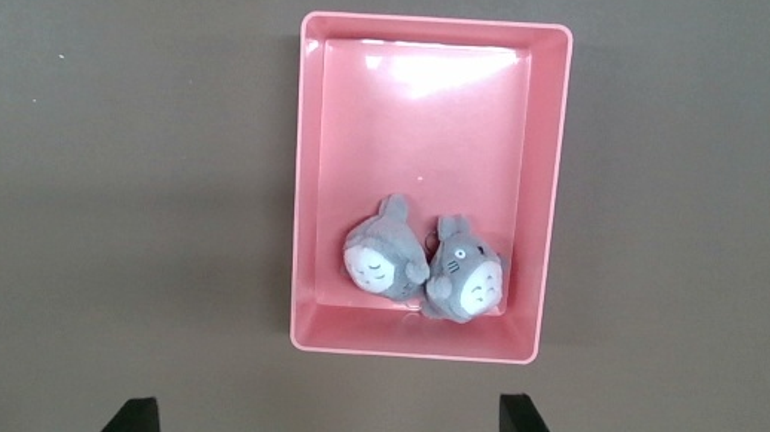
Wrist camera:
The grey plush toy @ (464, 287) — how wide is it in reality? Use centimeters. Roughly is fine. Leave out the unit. 7
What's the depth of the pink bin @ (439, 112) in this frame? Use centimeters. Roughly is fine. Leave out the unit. 62
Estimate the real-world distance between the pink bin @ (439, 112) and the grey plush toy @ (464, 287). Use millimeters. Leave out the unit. 188
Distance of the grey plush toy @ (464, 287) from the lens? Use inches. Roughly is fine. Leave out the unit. 22
